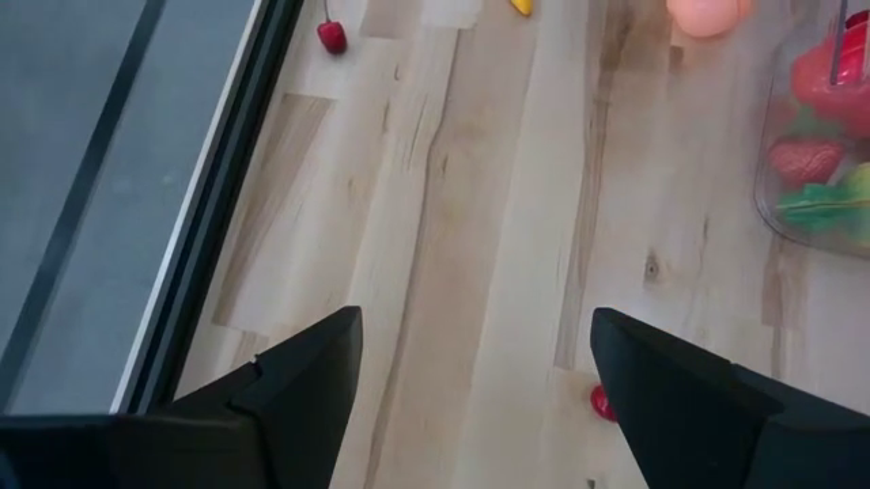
Operator: Rotate this image 180 degrees: would the red cherry near (x=331, y=31) then appear higher than the red toy strawberry near (x=805, y=158)?
a. yes b. no
Robot: b
Operator: Suppose the frame were flipped horizontally; would the red toy strawberry near (x=805, y=158) then be leftward of the red cherry near (x=331, y=31)?
a. yes b. no
Robot: a
Operator: Sweeping across the image from its right edge, which of the red toy strawberry near (x=805, y=158) or the red cherry near (x=331, y=31) would the gripper draw level with first?
a. the red toy strawberry b. the red cherry
Robot: a
Operator: In a Cartesian frame with y pointing up over the image, would subtracting the y of the red cherry near (x=331, y=31) from the y of the red toy strawberry near (x=805, y=158) give a negative or positive number?
a. negative b. positive
Robot: a
